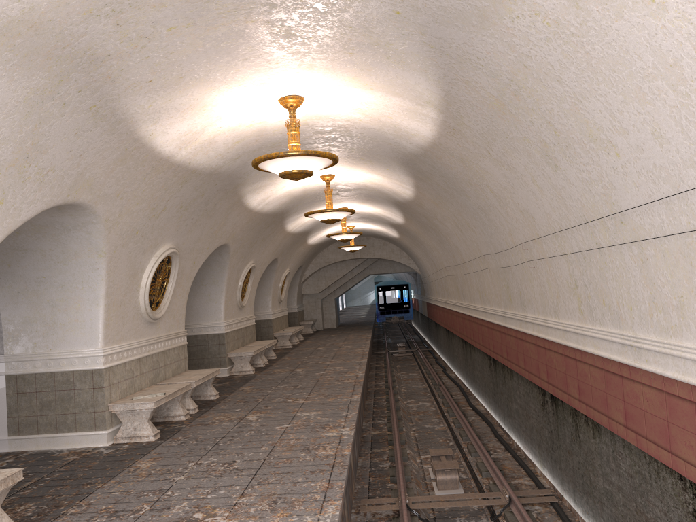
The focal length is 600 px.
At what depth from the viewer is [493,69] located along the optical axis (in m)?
4.64

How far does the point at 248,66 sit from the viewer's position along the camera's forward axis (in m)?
5.90

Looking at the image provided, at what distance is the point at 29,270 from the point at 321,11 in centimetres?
511

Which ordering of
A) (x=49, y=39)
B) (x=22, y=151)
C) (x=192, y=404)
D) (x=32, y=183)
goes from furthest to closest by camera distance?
(x=192, y=404) → (x=32, y=183) → (x=22, y=151) → (x=49, y=39)

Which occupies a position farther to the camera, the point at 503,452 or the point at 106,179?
the point at 503,452

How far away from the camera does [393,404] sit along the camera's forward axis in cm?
1313

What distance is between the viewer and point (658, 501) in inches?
190

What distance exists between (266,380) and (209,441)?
5.05m

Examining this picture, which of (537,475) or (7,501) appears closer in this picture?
(7,501)

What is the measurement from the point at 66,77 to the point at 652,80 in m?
4.14

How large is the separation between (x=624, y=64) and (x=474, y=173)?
4.19 m

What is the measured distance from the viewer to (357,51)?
550 centimetres

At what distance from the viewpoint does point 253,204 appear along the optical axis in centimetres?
1179

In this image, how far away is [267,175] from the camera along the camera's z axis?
10.4 metres

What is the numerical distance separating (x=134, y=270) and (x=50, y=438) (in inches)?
93.9

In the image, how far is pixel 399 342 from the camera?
30.8 m

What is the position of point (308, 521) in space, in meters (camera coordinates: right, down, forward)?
(-0.30, 2.00, 4.62)

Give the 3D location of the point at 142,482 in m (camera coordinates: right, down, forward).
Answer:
(-2.02, 2.18, 5.93)

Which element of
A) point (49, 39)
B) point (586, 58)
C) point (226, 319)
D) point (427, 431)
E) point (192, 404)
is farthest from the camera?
point (226, 319)

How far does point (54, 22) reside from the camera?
410cm

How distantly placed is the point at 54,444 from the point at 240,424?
92.0 inches

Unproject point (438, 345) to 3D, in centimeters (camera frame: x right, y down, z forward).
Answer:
(352, 329, 2340)

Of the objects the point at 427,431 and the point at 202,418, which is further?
the point at 427,431
